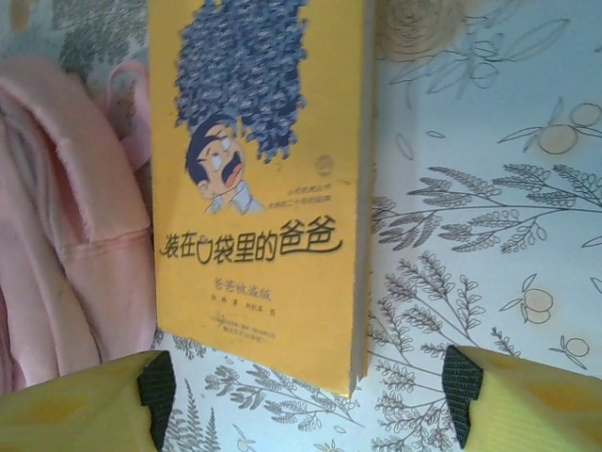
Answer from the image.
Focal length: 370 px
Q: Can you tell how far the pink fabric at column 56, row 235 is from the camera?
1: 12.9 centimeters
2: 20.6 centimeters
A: 2
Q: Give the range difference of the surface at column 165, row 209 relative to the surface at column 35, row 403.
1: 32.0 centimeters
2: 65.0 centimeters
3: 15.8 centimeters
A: 3
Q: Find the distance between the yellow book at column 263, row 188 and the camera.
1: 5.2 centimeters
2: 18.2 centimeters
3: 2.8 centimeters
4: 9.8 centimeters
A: 2
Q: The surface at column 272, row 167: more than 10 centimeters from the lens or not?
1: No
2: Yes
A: 2
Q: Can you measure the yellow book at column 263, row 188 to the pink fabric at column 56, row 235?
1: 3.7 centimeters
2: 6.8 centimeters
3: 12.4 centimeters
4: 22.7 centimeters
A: 3
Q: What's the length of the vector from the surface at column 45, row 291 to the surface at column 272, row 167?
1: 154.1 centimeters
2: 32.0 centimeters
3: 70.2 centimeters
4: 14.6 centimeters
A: 4
